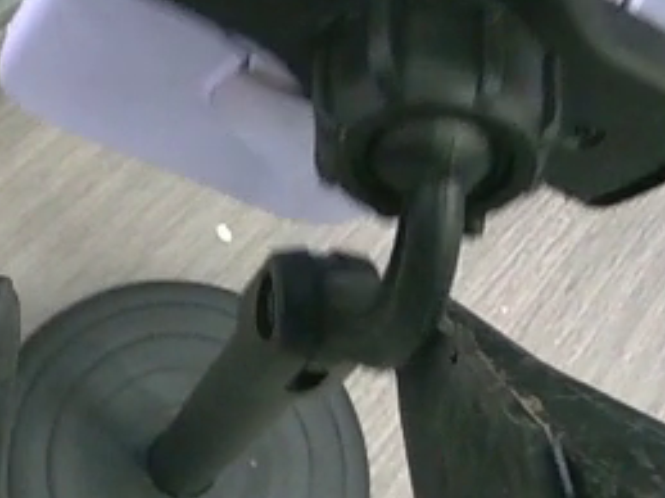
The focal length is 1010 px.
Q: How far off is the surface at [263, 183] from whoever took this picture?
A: Somewhere near 176 millimeters.
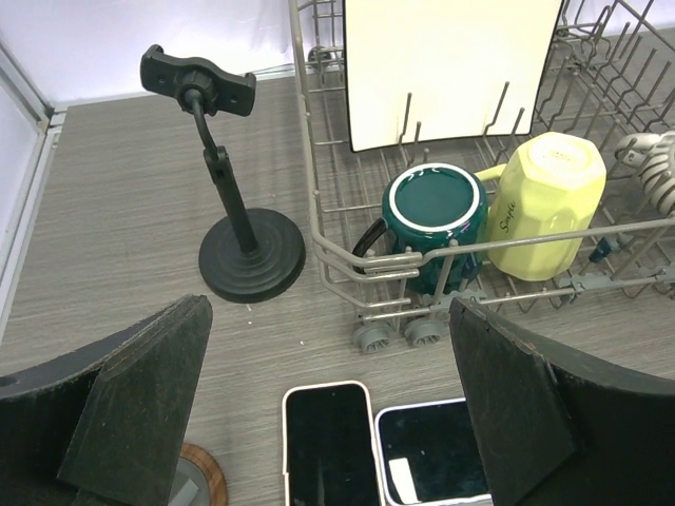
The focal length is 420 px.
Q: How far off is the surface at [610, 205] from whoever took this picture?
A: Somewhere near 460 millimeters.
